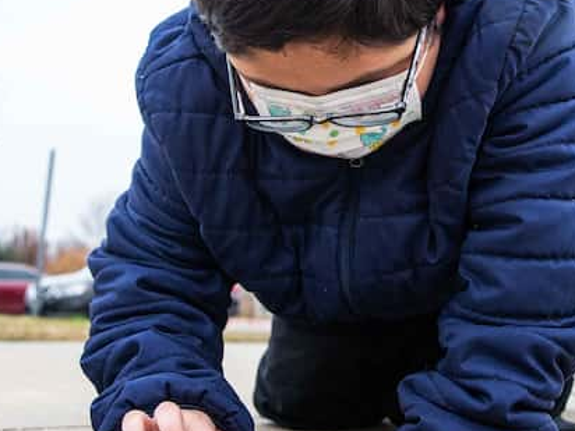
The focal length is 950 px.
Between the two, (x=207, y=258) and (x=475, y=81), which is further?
(x=207, y=258)

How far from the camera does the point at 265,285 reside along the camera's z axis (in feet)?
5.34

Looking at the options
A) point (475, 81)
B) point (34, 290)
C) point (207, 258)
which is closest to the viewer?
point (475, 81)

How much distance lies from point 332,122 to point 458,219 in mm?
276

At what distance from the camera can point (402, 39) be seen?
4.14 ft

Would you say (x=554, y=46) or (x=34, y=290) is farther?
(x=34, y=290)

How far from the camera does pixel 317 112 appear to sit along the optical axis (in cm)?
130

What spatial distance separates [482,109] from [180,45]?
1.63 feet

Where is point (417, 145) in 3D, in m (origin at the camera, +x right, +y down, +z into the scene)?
(0.20, -0.11, 1.46)

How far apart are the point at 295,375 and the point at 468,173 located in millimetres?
753

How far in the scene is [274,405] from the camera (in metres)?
2.07

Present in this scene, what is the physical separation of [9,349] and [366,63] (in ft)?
12.0

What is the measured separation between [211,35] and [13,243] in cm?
3558

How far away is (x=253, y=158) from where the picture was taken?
153 centimetres

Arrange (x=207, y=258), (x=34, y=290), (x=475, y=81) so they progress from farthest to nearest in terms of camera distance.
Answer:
(x=34, y=290)
(x=207, y=258)
(x=475, y=81)

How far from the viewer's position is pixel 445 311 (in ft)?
4.70

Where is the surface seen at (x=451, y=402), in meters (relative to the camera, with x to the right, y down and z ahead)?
(0.23, 0.26, 1.31)

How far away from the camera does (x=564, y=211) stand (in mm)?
1358

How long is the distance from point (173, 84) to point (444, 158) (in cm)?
44

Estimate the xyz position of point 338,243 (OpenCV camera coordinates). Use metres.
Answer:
(0.08, 0.05, 1.54)

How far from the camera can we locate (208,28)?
1332mm

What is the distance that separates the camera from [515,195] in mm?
1377
